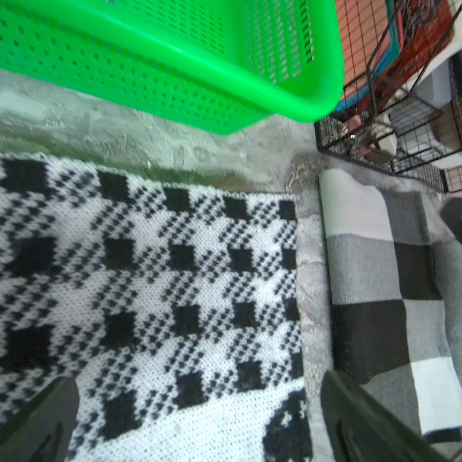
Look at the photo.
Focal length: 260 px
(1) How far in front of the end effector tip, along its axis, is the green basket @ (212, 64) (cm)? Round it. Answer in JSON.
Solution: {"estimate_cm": 10}
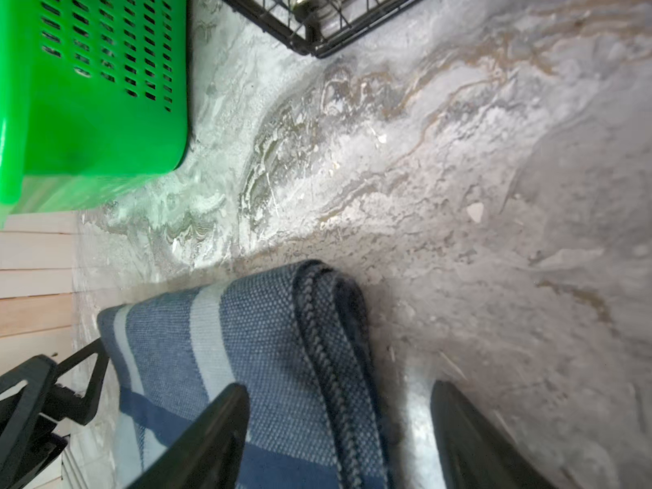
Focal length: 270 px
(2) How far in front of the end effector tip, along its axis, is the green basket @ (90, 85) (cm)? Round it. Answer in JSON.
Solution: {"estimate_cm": 12}
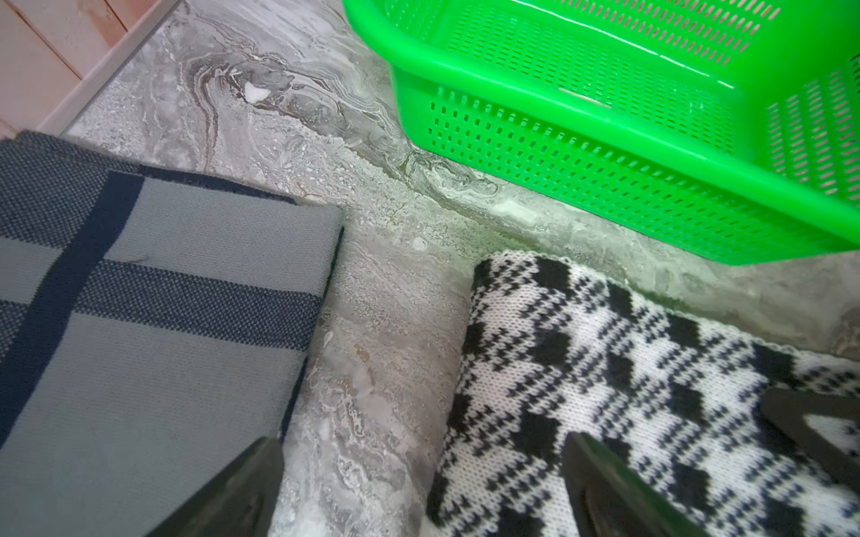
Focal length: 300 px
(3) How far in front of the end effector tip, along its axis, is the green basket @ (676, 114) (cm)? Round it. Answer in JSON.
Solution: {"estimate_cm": 25}
